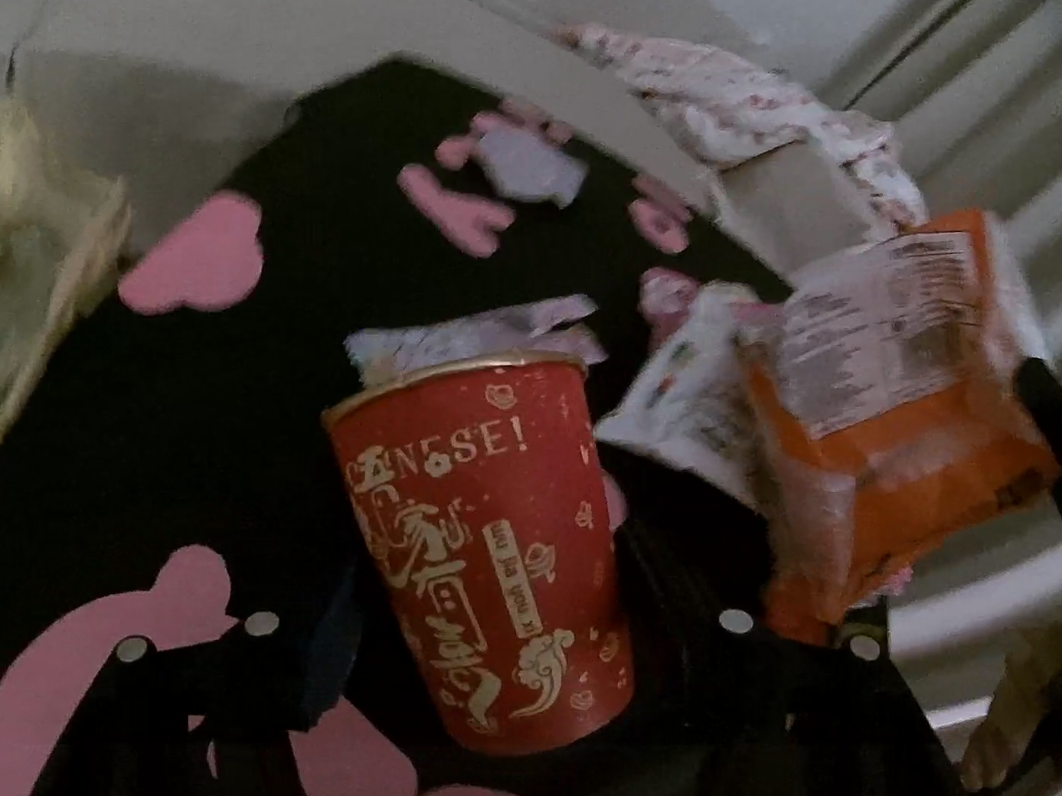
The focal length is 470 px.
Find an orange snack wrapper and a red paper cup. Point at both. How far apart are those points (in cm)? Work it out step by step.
Orange snack wrapper: pixel (897, 432), depth ≈ 9.6 cm
Red paper cup: pixel (472, 473), depth ≈ 8.8 cm
Gap in the image plane ≈ 11.7 cm
Depth gap = 9.6 − 8.8 = 0.8 cm
Distance = √(gap in the image plane² + depth gap²) = √(11.7² + 0.8²) = 11.7 cm
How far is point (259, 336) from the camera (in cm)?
16.3
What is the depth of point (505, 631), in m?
0.087
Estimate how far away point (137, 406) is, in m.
0.130
